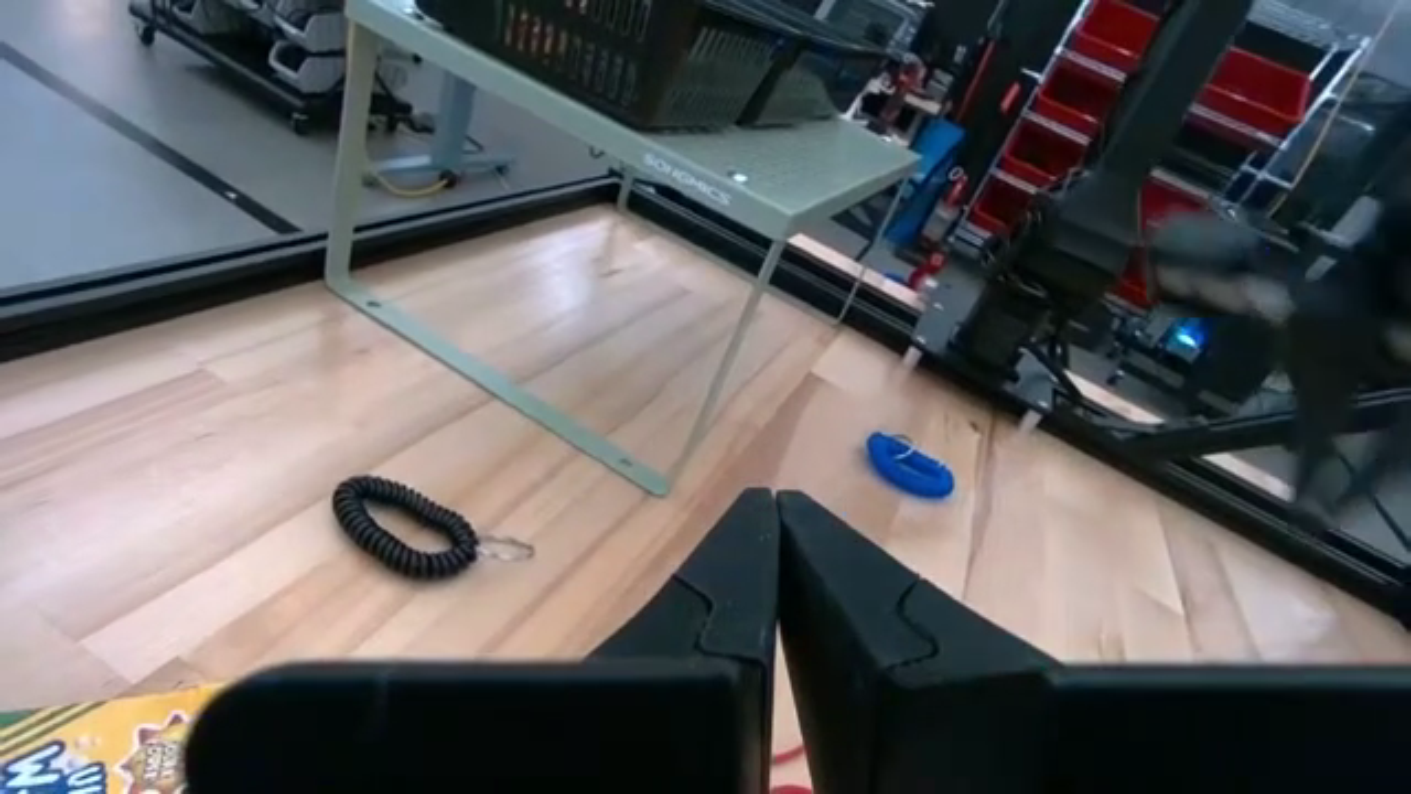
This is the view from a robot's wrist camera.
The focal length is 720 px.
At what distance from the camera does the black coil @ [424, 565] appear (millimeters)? 262mm
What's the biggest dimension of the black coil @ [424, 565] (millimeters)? 60mm
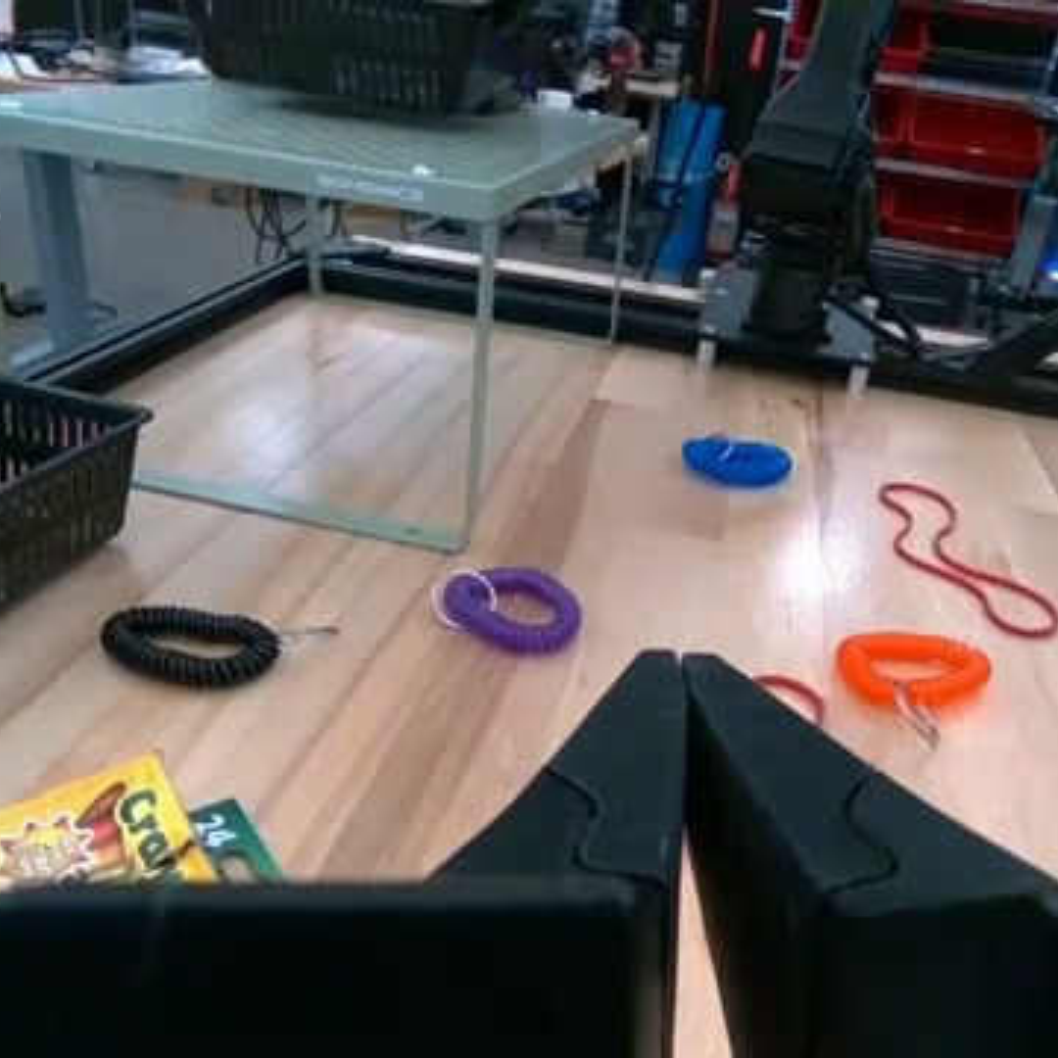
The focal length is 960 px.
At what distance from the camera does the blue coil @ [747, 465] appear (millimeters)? 512mm
